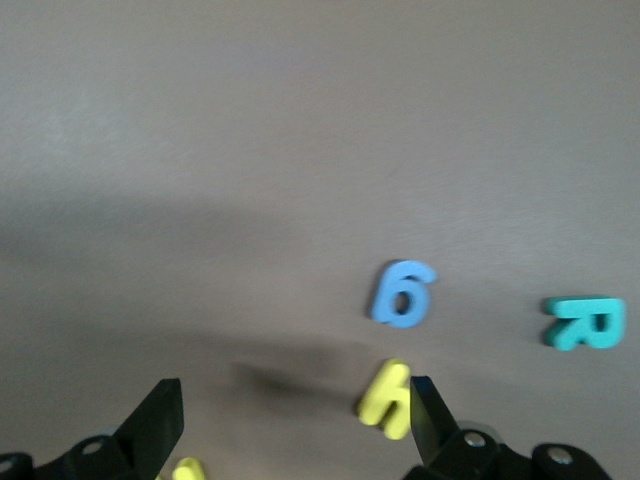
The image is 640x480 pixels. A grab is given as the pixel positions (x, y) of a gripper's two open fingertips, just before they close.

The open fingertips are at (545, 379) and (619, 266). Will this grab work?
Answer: Yes

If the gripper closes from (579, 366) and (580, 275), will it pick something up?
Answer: Yes

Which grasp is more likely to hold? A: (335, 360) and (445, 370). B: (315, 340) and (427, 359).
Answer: A

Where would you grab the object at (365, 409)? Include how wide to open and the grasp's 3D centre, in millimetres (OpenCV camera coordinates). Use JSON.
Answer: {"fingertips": [[348, 386], [422, 410]], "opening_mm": 40, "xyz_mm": [32, 79, 194]}

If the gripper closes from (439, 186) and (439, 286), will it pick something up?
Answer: No

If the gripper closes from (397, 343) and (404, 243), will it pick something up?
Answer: Yes

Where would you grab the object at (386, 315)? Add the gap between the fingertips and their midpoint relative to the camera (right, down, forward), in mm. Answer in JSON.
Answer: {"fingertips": [[354, 283], [445, 301]], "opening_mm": 47, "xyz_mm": [39, 25, 193]}

